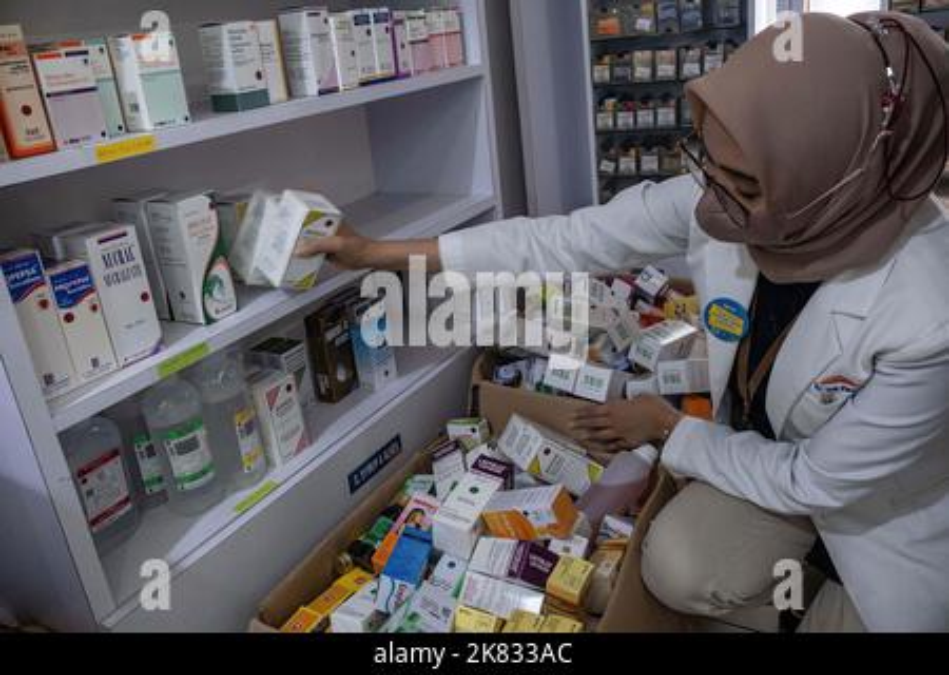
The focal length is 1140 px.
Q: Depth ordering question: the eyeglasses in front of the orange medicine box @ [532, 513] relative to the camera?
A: yes
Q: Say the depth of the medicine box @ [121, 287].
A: 1.22 metres
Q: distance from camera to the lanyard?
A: 1.34 metres
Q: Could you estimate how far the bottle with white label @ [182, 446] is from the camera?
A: 1.31 metres
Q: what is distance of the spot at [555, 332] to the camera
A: 1.71 metres
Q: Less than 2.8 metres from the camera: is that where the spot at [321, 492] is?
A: yes
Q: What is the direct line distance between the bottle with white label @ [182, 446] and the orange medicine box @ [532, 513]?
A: 0.44 metres
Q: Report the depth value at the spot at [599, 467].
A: 1.55 metres
